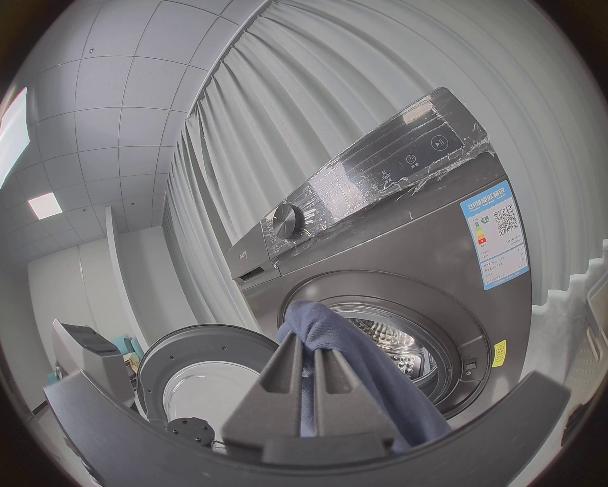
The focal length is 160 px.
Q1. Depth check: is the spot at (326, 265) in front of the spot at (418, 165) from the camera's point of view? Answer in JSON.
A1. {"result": false}

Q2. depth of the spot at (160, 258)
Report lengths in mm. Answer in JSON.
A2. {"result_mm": 3057}

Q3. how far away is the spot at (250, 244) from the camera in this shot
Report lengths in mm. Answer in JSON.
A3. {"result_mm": 371}

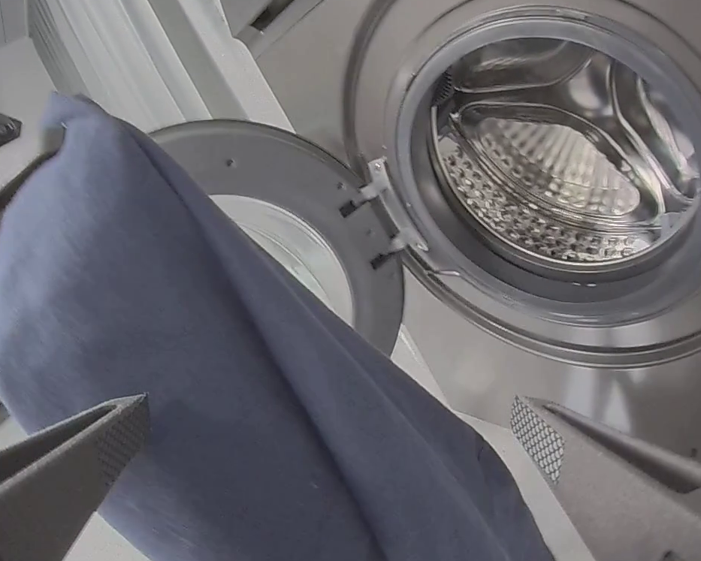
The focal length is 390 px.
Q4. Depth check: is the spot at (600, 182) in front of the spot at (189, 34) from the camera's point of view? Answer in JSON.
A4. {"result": true}

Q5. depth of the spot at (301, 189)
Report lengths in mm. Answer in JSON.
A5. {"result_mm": 426}

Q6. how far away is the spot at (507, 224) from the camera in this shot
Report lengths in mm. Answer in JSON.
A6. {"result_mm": 523}

